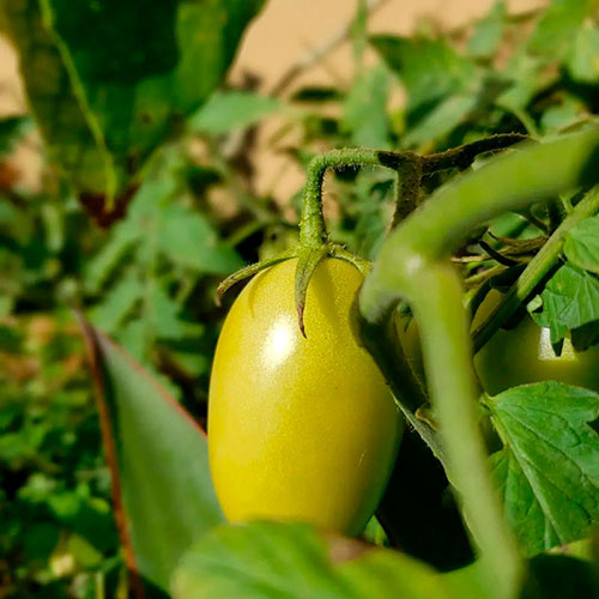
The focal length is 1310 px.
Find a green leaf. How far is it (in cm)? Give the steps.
Location: (150, 464)
Opposite edges: (88, 325), (167, 591)
Apparent span = sqrt((167 - 88)^2 + (591 - 325)^2) = 277 px
Real span ≈ 7.3 cm
Distance = focal length * real span / apparent span = 1310 * 7.3 / 277 = 34.5 cm
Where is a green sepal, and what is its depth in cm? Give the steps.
Location: (306, 276)
Opposite edges: (303, 336), (312, 246)
Apparent span = sqrt((312 - 303)^2 + (336 - 246)^2) = 90 px
Real span ≈ 1.9 cm
Distance = focal length * real span / apparent span = 1310 * 1.9 / 90 = 27.7 cm
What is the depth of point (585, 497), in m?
0.254
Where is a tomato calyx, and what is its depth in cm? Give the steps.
Location: (302, 271)
Opposite edges: (217, 289), (367, 260)
Apparent span = sqrt((367 - 217)^2 + (289 - 260)^2) = 153 px
Real span ≈ 3.2 cm
Distance = focal length * real span / apparent span = 1310 * 3.2 / 153 = 27.4 cm
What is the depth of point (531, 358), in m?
0.279
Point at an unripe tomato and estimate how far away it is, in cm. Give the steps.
Location: (300, 405)
Opposite edges: (288, 261), (307, 520)
Apparent span = sqrt((307 - 288)^2 + (520 - 261)^2) = 260 px
Real span ≈ 5.3 cm
Distance = focal length * real span / apparent span = 1310 * 5.3 / 260 = 26.7 cm
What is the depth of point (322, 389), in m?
0.264
